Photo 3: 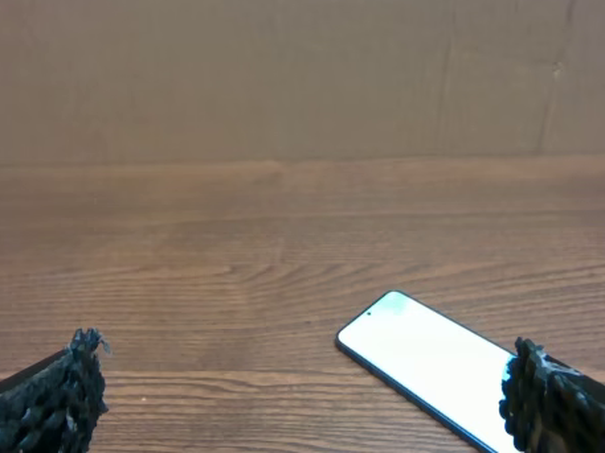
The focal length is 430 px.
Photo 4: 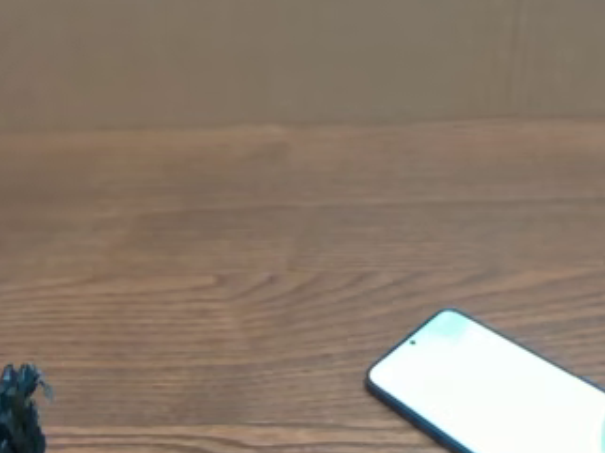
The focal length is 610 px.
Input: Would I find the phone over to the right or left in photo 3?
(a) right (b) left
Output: (a) right
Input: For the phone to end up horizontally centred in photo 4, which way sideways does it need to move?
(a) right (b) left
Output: (b) left
